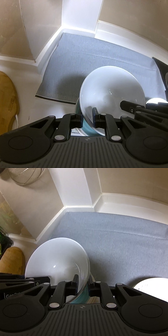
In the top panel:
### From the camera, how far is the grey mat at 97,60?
~350 mm

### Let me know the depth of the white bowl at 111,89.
~170 mm

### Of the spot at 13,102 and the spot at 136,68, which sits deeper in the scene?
the spot at 136,68

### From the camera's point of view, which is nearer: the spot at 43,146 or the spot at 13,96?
the spot at 43,146

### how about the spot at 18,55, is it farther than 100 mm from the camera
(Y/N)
Y

